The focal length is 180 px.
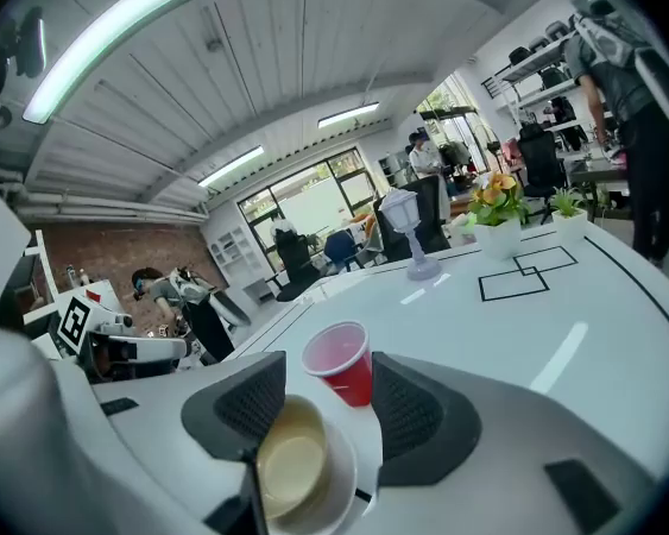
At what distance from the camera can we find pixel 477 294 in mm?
231

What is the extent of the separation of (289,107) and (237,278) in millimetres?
3590

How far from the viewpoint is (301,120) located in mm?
2537

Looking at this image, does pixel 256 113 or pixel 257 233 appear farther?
pixel 257 233

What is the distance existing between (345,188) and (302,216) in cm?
124.9

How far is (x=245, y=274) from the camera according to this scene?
3.901 meters

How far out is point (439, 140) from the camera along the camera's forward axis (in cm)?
377.2

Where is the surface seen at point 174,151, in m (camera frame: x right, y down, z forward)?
(-2.137, -1.580, 1.638)

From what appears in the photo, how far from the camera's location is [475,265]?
29.1cm

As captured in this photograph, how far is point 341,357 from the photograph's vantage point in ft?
0.617

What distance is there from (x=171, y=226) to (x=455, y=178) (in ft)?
22.352

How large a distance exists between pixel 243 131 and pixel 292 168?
73.81 inches

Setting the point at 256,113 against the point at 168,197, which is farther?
the point at 168,197

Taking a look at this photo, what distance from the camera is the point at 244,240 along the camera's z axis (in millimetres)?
3817

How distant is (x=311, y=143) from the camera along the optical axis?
356.2cm

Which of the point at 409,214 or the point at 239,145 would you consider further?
the point at 239,145

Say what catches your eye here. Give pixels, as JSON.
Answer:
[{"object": "bowl", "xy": [291, 459]}, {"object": "cup", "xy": [339, 360]}]

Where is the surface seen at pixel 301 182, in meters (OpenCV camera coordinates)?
(-0.763, -1.997, 3.932)
